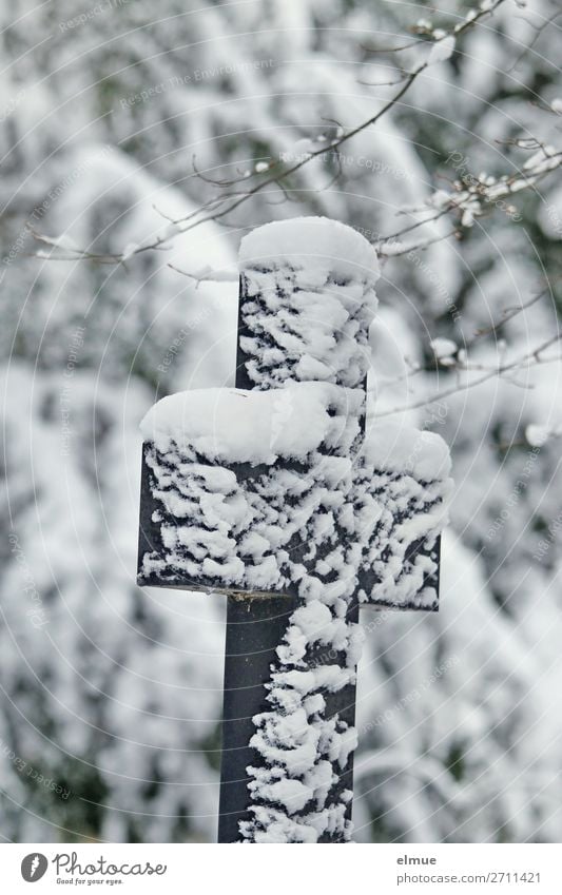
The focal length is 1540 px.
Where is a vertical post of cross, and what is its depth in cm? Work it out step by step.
Pixel: (282, 353)
Edge pixels: (235, 838), (315, 218)
Apparent size = √((315 - 235)² + (838 - 218)²) = 625 px
Actual size ≈ 78.0 cm
Depth = focal length × actual size / apparent size = 1540 × 78.0 / 625 = 192.2 cm
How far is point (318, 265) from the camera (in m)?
1.918
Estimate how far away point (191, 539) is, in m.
1.791
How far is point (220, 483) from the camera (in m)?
1.796
